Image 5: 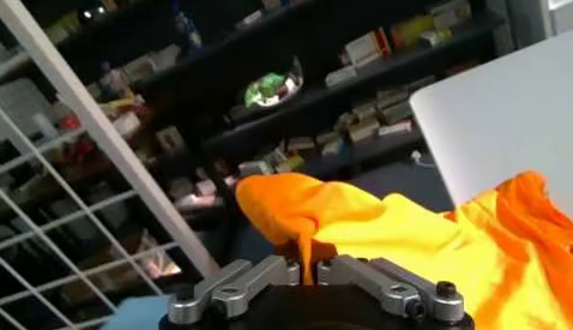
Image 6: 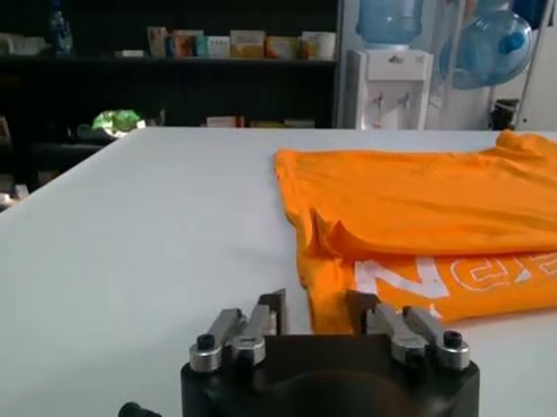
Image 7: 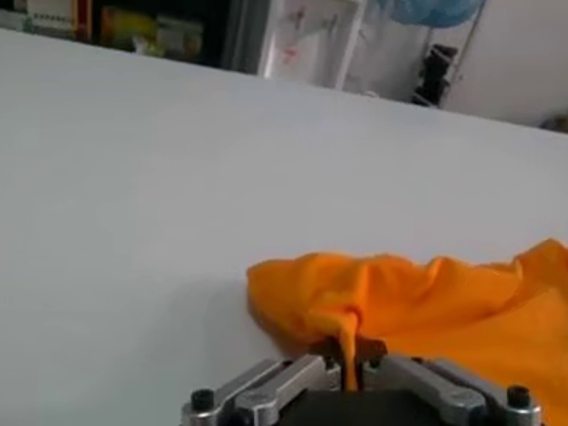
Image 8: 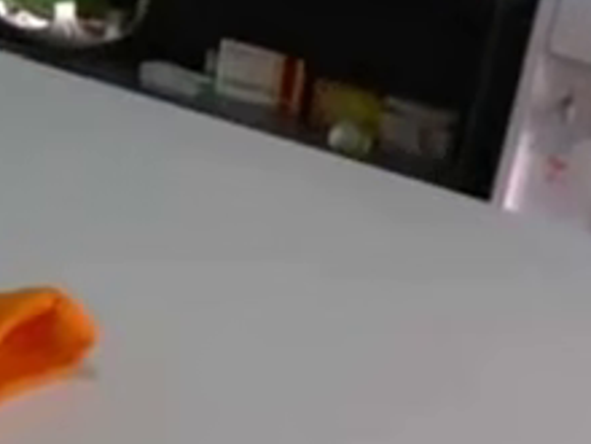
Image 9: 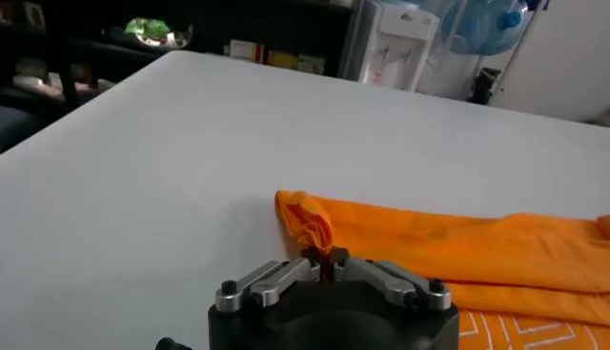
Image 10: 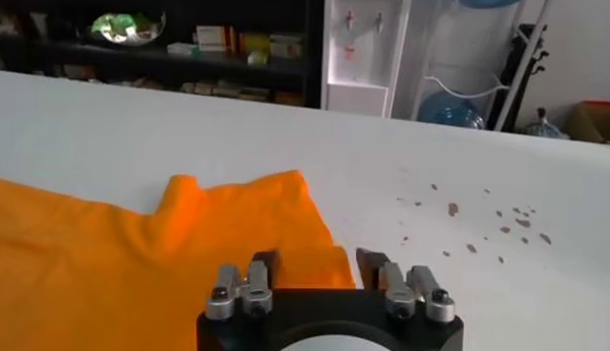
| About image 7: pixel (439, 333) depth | 27 centimeters |
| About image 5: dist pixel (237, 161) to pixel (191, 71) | 53 centimeters |
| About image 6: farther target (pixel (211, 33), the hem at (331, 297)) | Pixel (211, 33) |
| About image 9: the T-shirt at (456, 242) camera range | 28 centimeters |
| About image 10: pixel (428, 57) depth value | 152 centimeters |
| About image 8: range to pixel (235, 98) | 198 centimeters |
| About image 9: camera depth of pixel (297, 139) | 39 centimeters |
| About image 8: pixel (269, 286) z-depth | 49 centimeters |
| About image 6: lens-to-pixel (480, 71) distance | 144 centimeters |
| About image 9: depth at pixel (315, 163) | 35 centimeters |
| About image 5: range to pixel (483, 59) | 169 centimeters |
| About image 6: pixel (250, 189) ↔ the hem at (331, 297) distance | 20 centimeters |
